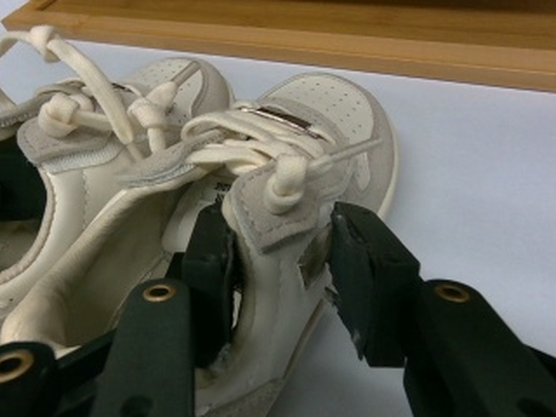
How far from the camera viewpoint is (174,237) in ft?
0.34

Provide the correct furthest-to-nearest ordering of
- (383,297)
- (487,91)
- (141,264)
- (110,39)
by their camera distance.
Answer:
(110,39)
(487,91)
(141,264)
(383,297)

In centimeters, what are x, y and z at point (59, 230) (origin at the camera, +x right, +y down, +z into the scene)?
(-5.5, 0.5, 9.1)

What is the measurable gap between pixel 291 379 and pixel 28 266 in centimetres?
8.6

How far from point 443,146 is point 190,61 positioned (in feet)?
0.40

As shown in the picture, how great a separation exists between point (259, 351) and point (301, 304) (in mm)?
15

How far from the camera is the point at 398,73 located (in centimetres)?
20.9

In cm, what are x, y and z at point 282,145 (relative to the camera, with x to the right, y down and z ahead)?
(0.1, -1.7, 9.9)

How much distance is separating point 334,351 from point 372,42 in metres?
0.17

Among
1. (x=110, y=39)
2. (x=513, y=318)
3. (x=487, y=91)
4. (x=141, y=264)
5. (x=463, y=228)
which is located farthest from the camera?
(x=110, y=39)

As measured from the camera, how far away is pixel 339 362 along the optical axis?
4.98 inches

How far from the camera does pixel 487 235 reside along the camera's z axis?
0.490 feet

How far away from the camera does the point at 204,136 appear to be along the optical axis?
10.5cm

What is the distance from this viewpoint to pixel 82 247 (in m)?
0.09

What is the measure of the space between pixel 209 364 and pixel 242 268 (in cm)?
2.1

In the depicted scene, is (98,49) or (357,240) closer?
(357,240)

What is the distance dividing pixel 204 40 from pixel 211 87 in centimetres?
9.2

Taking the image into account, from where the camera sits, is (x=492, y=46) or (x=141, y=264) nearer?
(x=141, y=264)

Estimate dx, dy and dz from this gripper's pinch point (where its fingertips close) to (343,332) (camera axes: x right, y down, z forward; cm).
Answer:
(2.2, 3.4, 1.9)

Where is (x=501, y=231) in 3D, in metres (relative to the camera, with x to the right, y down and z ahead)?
(0.085, 0.009, 0.150)

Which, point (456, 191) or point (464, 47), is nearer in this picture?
point (456, 191)

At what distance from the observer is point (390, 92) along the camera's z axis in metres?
0.20

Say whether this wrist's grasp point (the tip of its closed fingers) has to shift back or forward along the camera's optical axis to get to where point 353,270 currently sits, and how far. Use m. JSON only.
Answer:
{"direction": "back", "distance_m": 0.030}

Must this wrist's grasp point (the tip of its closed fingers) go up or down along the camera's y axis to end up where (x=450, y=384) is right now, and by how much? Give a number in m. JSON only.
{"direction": "down", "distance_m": 0.017}

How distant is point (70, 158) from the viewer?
0.10m

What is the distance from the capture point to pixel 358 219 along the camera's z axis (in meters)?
0.09

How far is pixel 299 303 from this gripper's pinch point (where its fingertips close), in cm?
2.6
